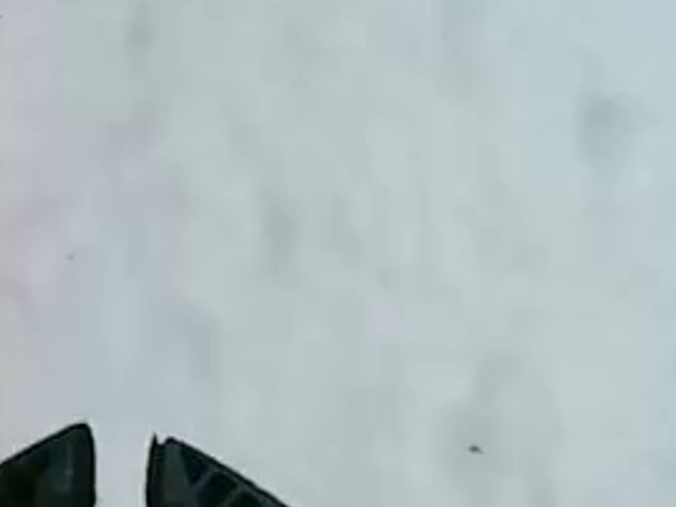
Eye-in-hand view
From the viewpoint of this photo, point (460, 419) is 222 mm away.
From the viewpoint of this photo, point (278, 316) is 217 mm away.
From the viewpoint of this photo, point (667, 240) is 256 mm away.
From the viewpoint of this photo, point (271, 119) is 235 mm away.
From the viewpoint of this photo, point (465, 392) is 225 mm away.
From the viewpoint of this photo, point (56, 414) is 193 mm away.
